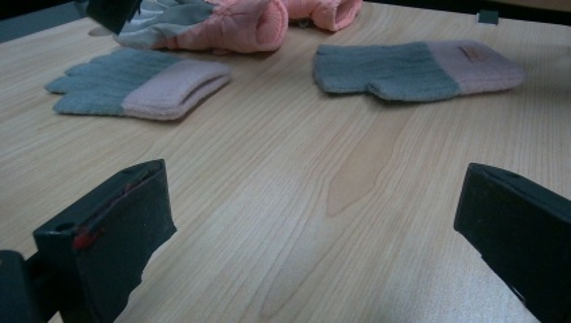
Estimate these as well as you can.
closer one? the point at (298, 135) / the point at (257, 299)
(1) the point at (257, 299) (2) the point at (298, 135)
1
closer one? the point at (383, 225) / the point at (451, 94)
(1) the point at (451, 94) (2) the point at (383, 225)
2
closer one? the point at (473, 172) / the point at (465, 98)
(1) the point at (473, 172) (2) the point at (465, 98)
1
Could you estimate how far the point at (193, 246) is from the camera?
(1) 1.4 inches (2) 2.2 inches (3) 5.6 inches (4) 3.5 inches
3
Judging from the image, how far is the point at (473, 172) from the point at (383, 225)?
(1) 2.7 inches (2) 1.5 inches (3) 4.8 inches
1
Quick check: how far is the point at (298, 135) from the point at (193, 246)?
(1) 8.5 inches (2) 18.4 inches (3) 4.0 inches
3
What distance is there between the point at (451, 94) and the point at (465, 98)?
0.5 inches.
